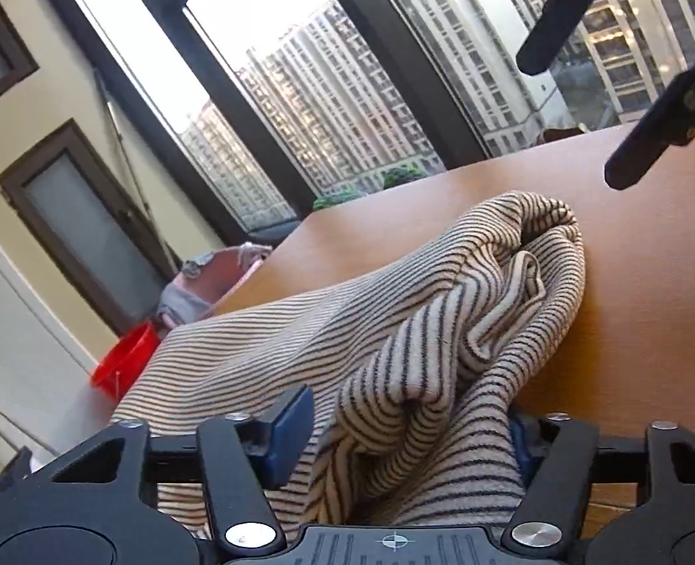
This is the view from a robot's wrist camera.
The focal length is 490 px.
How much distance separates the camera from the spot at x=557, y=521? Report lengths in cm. That's 6.0 centimeters.
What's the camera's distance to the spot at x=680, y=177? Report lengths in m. About 0.194 meters.
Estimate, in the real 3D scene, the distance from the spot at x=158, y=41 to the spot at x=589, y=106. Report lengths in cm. Around 144.9 centimeters.
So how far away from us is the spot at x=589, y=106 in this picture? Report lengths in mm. Approximately 824 millimeters.
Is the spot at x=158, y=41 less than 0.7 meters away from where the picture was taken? No
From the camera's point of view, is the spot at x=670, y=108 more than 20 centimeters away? No
